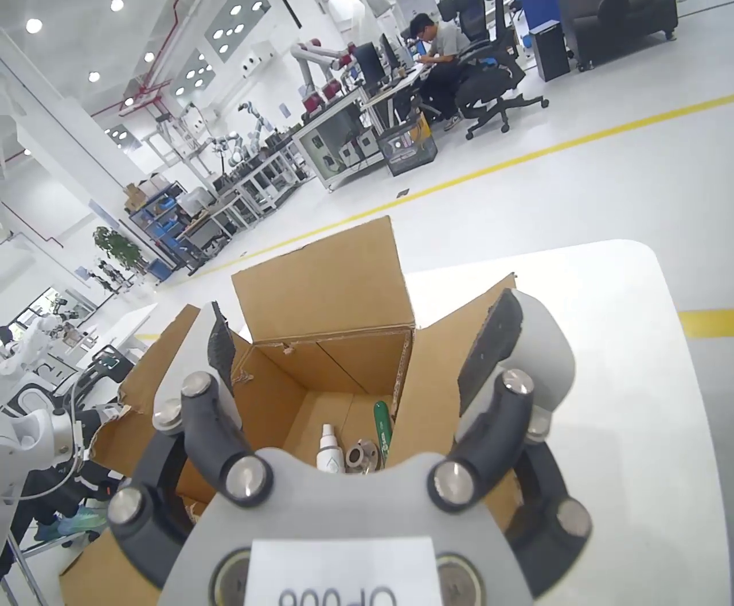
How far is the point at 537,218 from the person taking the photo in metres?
1.399

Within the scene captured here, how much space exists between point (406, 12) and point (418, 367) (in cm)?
533.6

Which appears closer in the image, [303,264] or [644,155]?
[303,264]

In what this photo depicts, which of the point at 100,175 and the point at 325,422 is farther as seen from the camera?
the point at 100,175

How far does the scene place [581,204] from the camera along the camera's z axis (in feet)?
4.271

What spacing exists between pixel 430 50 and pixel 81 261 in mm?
6759

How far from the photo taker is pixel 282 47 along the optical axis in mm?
4790

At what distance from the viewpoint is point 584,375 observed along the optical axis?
1.009ft

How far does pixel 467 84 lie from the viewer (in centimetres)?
234.6

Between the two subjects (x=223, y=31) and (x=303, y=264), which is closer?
(x=303, y=264)

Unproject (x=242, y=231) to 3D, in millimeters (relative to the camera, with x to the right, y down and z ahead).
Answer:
(-2175, -1073, 5126)

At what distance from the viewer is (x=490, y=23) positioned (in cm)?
247.7

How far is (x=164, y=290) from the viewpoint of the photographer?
5035 mm

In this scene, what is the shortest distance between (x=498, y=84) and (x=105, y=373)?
305.3cm

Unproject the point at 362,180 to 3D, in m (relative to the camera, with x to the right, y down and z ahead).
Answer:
(0.044, -1.336, 3.385)

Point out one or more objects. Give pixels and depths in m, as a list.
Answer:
- box (321, 292): 0.351 m

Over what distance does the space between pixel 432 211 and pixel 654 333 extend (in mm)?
1837

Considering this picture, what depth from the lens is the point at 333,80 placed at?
3.279 m
